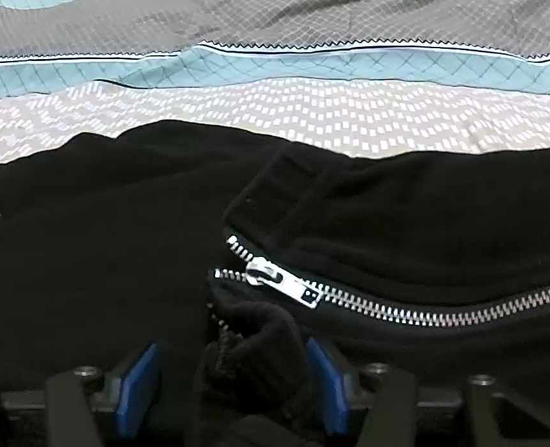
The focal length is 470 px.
**depth from camera for the point at [170, 273]**
19.2 cm

**Out of the point at [122, 187] and the point at [258, 260], which is closer in?**
the point at [258, 260]

**What is the distance between the camera and the point at [432, 328]?**
13.9 cm

**Quick one: the point at [381, 302] or the point at [38, 137], which is farther out from the camera?**
the point at [38, 137]

**please estimate depth for the point at [364, 287]**
15.2 cm

